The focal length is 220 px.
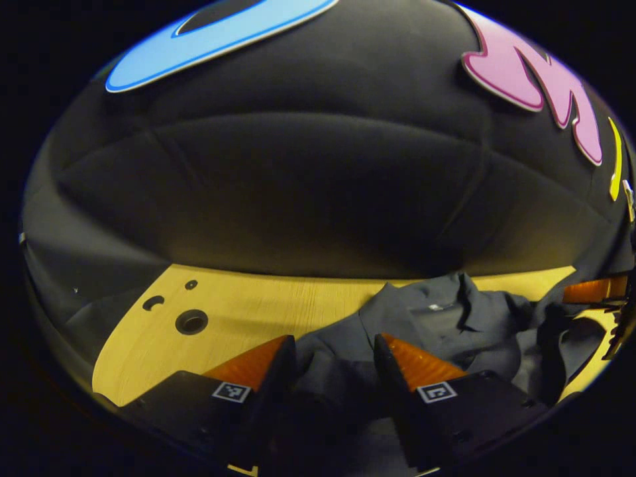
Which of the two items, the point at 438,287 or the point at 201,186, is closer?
the point at 201,186

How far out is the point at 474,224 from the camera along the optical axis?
0.639ft

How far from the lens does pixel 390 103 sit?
12.2cm

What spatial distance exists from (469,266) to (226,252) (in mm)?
349

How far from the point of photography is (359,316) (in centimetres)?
24.8

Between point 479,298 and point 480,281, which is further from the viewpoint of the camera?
point 480,281

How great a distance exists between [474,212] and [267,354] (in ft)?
0.79

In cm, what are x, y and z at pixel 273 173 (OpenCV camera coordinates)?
(-4.0, -6.4, 17.6)

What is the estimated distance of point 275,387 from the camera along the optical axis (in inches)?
2.89

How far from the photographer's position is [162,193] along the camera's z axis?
0.19 m

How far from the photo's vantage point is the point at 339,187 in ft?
0.60

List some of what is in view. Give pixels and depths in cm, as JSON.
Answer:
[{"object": "light wooden table", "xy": [256, 305], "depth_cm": 28.2}, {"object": "dark grey collared shirt", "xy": [442, 324], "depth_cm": 22.5}]

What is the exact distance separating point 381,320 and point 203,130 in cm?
30.0

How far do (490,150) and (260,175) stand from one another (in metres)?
0.21

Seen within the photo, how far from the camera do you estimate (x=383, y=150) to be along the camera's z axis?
0.499 ft

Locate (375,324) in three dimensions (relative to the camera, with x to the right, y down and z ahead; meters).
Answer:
(0.069, 0.120, 0.233)

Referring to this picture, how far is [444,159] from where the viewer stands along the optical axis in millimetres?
148

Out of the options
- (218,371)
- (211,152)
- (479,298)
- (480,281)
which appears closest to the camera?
(218,371)
